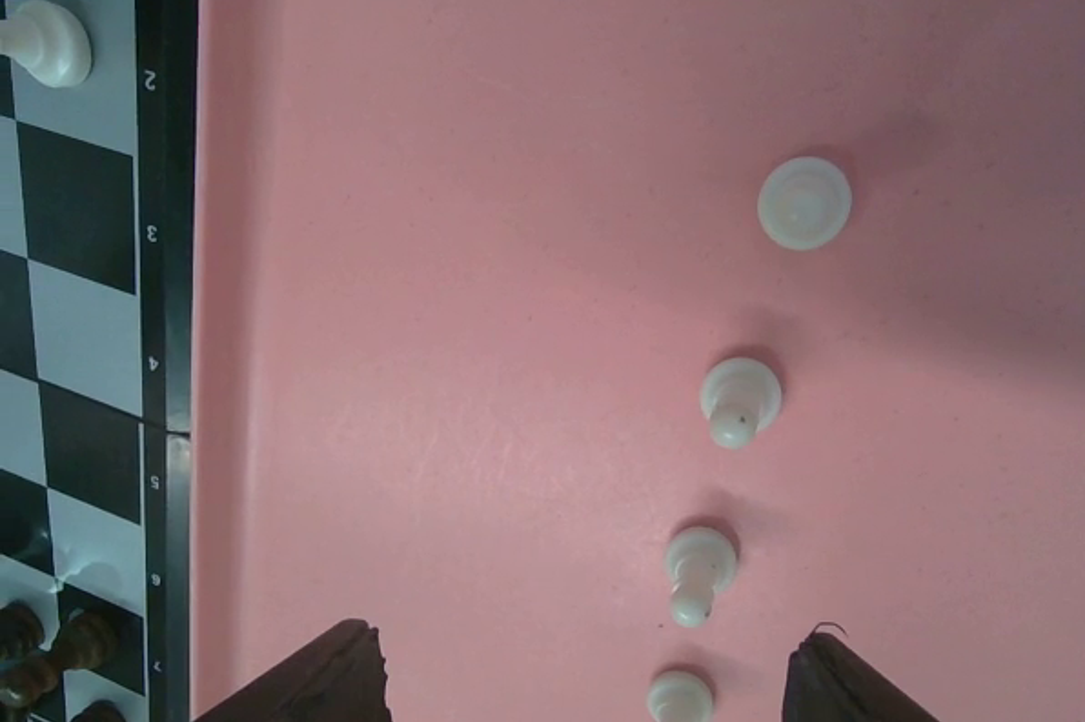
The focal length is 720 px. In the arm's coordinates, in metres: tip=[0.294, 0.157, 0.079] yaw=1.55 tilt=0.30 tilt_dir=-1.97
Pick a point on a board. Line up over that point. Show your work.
Board: at (95, 153)
Where the gripper would land: (677, 475)
Offset right in the picture ≈ -0.127 m
Offset up in the picture ≈ 0.066 m
Picture right, in the arm's axes = (cos(yaw), sin(yaw)) = (cos(1.55), sin(1.55)) = (0.021, 1.000)
Picture up, in the arm's axes = (-sin(yaw), cos(yaw)) = (-1.000, 0.021)
Move = offset right × picture right + offset up × picture up = -0.127 × (0.021, 1.000) + 0.066 × (-1.000, 0.021) = (-0.069, -0.126) m
New position = tip + move = (0.294, 0.157) + (-0.069, -0.126) = (0.225, 0.031) m
Length of the move = √((-0.069)² + (-0.126)²) = 0.144 m
Lined up before moving (within 0.02 m)? 0.144 ≥ 0.02, so no
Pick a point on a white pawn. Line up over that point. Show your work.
White pawn: at (681, 706)
Where the gripper would land: (677, 475)
Offset right in the picture ≈ 0.005 m
Offset up in the picture ≈ -0.056 m
Picture right, in the arm's axes = (cos(yaw), sin(yaw)) = (cos(1.55), sin(1.55)) = (0.021, 1.000)
Picture up, in the arm's axes = (-sin(yaw), cos(yaw)) = (-1.000, 0.021)
Move = offset right × picture right + offset up × picture up = 0.005 × (0.021, 1.000) + (-0.056) × (-1.000, 0.021) = (0.056, 0.004) m
New position = tip + move = (0.294, 0.157) + (0.056, 0.004) = (0.350, 0.161) m
Length of the move = √(0.056² + 0.004²) = 0.056 m
Lined up before moving (within 0.02 m)? 0.056 ≥ 0.02, so no
